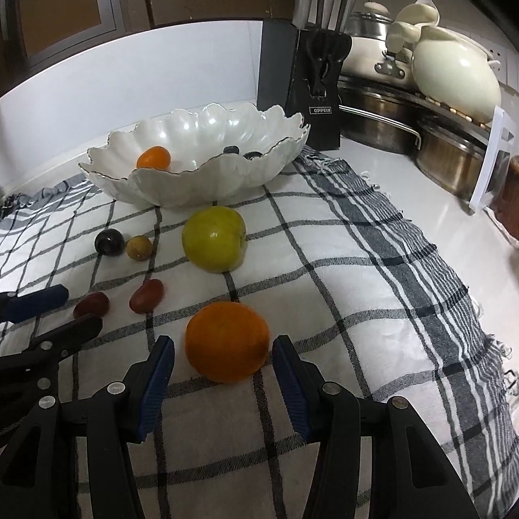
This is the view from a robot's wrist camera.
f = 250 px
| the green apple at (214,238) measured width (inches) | 1.8 |
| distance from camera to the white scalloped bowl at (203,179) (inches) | 7.4 |
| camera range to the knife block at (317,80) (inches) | 9.7 |
